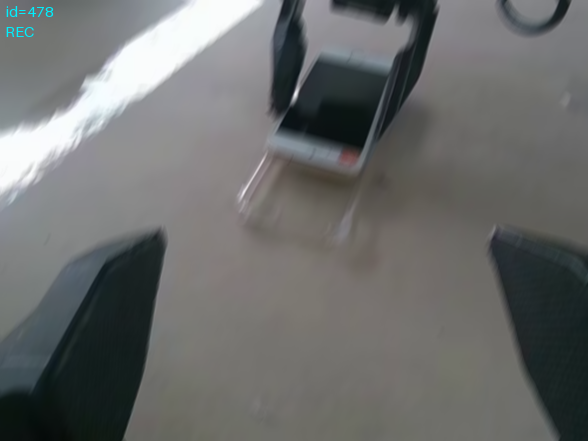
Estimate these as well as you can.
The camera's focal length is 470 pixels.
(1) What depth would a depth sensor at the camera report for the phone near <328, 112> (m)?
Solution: 0.265 m
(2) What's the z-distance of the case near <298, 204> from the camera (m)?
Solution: 0.232 m
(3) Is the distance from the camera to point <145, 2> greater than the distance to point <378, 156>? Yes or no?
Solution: yes
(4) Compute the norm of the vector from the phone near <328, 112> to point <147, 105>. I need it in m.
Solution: 0.108 m
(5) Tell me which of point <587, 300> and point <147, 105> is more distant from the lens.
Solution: point <147, 105>
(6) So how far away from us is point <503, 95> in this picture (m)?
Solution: 0.304 m
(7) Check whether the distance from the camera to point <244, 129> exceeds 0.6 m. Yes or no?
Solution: no
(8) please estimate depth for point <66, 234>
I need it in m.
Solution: 0.206 m
